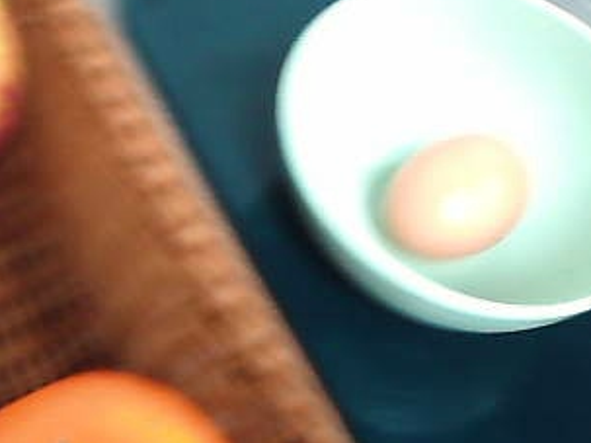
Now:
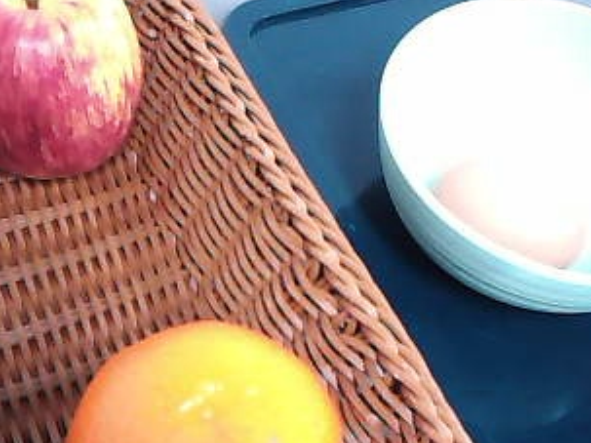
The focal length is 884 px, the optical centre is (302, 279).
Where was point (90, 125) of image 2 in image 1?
out of view
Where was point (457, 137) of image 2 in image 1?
[375, 125]
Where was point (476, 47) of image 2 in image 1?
[395, 29]
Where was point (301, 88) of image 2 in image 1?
[206, 68]
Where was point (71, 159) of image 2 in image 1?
out of view
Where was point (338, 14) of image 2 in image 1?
out of view
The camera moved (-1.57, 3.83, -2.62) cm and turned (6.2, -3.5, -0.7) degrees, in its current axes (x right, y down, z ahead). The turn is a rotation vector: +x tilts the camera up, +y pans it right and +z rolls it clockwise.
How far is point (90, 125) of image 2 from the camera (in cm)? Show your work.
In image 1: out of view, so can't triangulate
Estimated depth ≈ 30.2 cm
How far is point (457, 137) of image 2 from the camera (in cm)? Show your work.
In image 1: (375, 125)
Lens distortion: small
With the camera's turn undone = (375, 125) rotated by (-6.2, 3.5, 0.7) degrees = (430, 223)
Disparity in y = 223 − 137 = 86 px
Pixels from centre = 223 − 279 = -56 px
Depth = (focal length × move down − pixels from centre × move ahead) ÷ disparity = (884 × 3.83 − (-56) × (-2.62)) ÷ 86 = (3385.72 − 146.72) ÷ 86 = 3239 ÷ 86 = 37.7 cm
